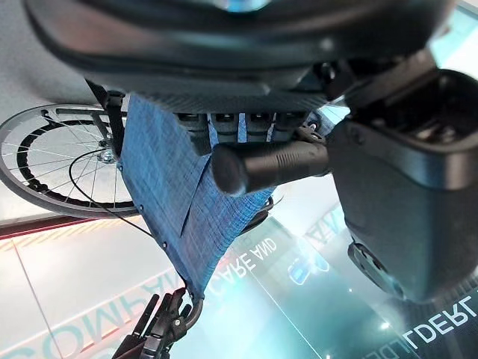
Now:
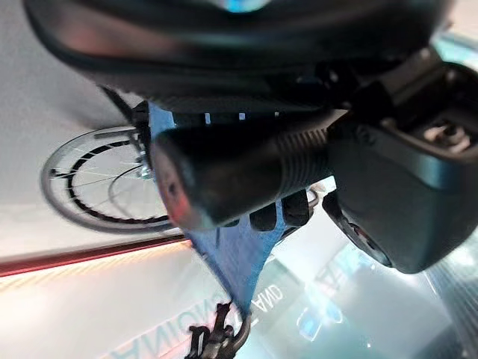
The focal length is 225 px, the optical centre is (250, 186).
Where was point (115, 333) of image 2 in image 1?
[141, 275]
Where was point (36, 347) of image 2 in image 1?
[81, 285]
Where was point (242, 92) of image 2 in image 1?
on the gripper
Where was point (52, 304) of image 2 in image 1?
[88, 252]
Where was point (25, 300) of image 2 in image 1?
[65, 250]
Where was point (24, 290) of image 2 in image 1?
[62, 242]
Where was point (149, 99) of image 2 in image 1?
on the gripper
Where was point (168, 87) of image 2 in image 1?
on the gripper
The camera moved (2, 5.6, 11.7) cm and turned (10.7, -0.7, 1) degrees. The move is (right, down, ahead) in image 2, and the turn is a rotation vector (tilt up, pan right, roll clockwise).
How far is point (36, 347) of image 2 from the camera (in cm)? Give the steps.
Match in image 1: (81, 285)
Lens distortion: too large to triangulate
Estimated depth: about 65.8 cm
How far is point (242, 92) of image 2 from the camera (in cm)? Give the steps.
Match in image 1: it moves with the camera, so can't triangulate
Estimated depth: about 6.0 cm
